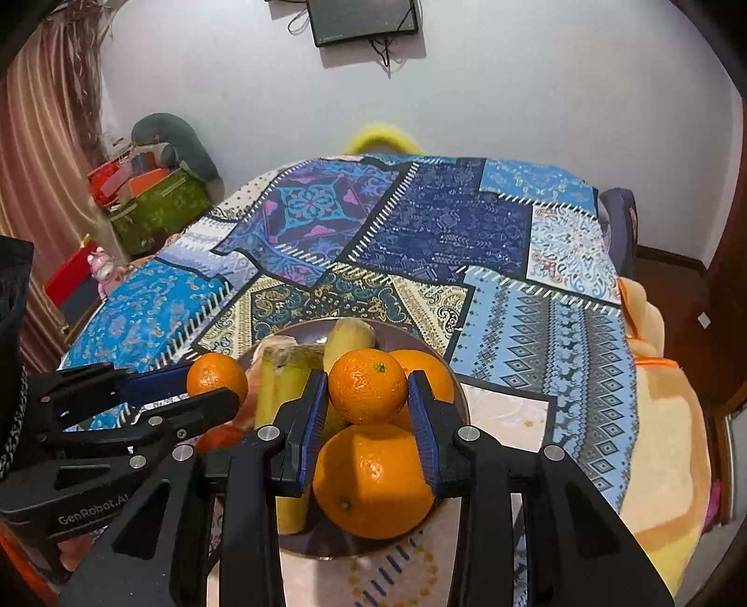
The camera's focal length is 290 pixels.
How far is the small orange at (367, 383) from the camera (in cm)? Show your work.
True size ≈ 3.1 cm
Endpoints: (367, 349), (367, 424)
Size in pixels = 424 − 349 = 75 px
Depth = focal length × true size ÷ size in pixels = 290 × 3.1 ÷ 75 = 12.0 cm
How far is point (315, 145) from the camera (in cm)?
112.3
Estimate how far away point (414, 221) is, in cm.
37.4
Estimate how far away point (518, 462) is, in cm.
6.5
